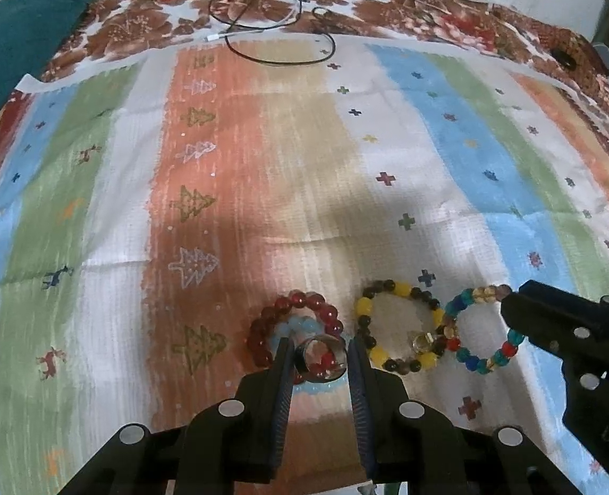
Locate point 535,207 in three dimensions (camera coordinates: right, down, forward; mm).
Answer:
(273, -53, 318)

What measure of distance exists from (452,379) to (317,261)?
143mm

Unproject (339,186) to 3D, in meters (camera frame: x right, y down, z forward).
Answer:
(0.033, -0.058, 0.307)

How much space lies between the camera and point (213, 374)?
0.20 m

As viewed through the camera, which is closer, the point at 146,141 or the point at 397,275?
the point at 397,275

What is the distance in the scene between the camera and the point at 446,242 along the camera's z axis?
27.9cm

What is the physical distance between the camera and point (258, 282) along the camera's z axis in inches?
9.80

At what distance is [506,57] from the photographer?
0.59 meters

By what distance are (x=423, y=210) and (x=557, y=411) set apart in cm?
23.0

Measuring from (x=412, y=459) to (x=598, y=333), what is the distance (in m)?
0.09

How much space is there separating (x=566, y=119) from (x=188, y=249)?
0.73 metres

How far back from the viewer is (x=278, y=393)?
8.3 cm

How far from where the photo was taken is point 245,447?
0.06 metres

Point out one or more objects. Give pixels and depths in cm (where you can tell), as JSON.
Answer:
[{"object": "striped cloth", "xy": [261, 157], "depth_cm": 32.0}, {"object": "dark red bead bracelet", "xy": [261, 333]}, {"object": "silver ring", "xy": [320, 356]}, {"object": "yellow-and-dark bead bracelet", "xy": [395, 327]}]

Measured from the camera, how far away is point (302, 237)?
274 millimetres

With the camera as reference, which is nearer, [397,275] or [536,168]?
[397,275]

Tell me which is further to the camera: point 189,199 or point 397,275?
point 189,199

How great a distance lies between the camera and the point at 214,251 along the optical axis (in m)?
0.26
